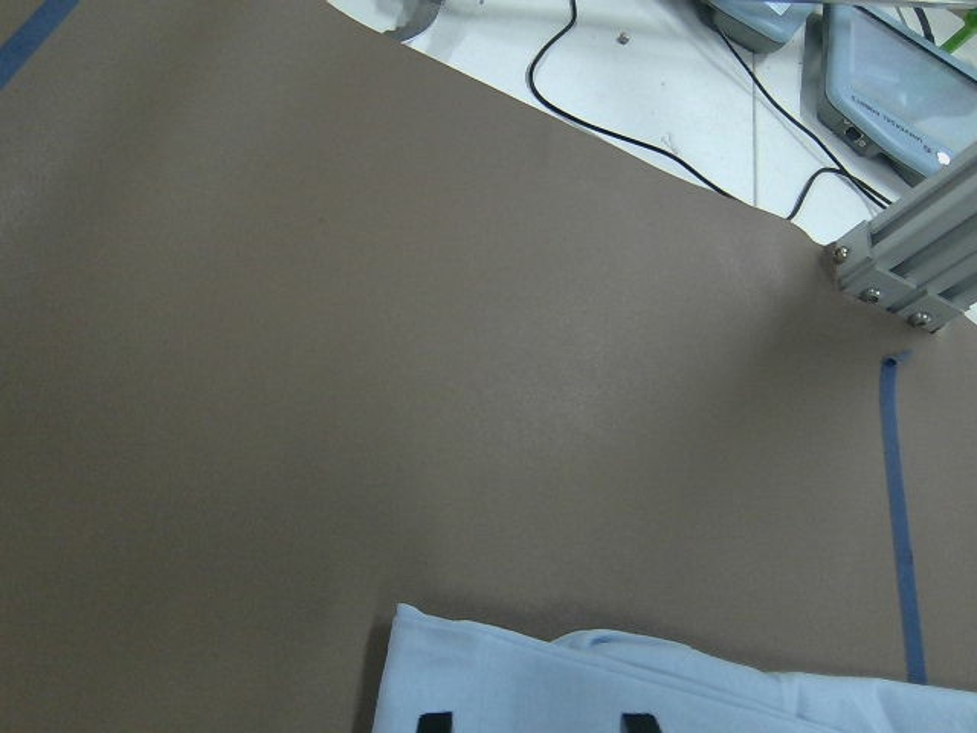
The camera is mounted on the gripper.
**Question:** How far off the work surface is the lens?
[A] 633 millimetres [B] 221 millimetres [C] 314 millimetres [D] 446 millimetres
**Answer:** B

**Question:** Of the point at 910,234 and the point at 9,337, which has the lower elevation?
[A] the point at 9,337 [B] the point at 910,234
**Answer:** A

